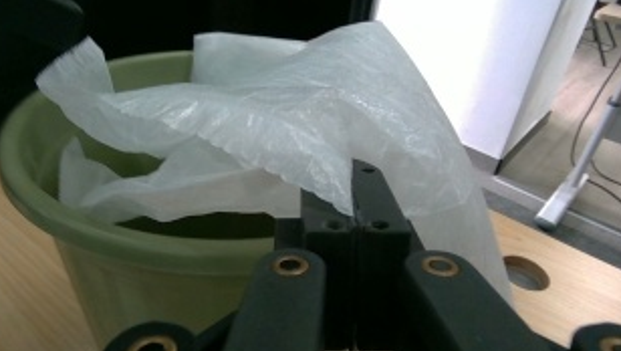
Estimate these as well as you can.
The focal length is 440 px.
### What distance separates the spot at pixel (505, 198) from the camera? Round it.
171 centimetres.

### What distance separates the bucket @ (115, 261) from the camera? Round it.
16 centimetres.

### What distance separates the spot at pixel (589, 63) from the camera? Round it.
333 centimetres.

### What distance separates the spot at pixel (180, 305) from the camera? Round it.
17 centimetres.

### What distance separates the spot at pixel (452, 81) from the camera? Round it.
178 centimetres.

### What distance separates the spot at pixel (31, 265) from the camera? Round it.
39 centimetres.

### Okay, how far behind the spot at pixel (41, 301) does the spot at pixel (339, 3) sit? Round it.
114 centimetres.

